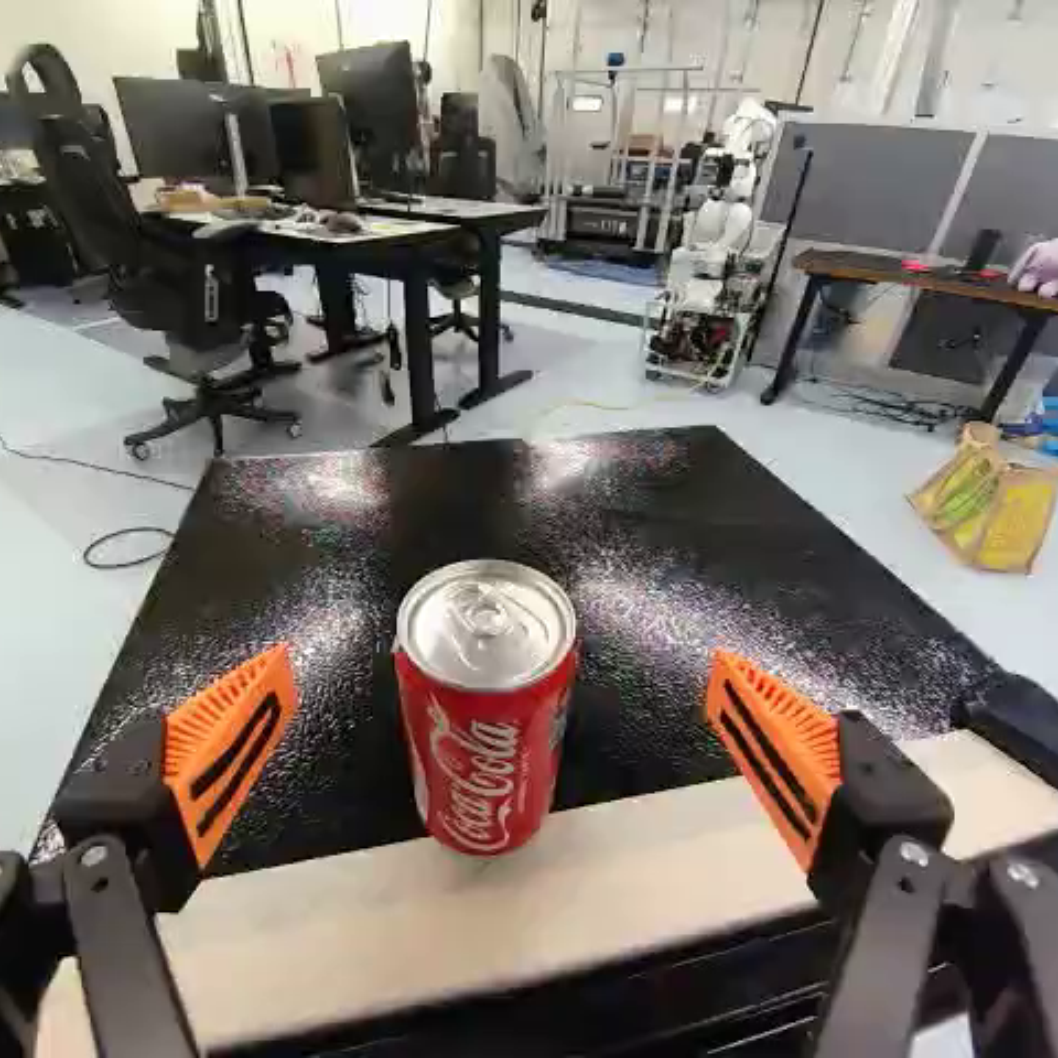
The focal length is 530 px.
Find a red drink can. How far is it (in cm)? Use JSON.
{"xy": [486, 638], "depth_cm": 15.6}
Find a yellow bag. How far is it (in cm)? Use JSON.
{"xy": [986, 505], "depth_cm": 163.9}
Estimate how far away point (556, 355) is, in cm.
318.8
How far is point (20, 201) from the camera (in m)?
3.665
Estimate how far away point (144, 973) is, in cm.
8.5
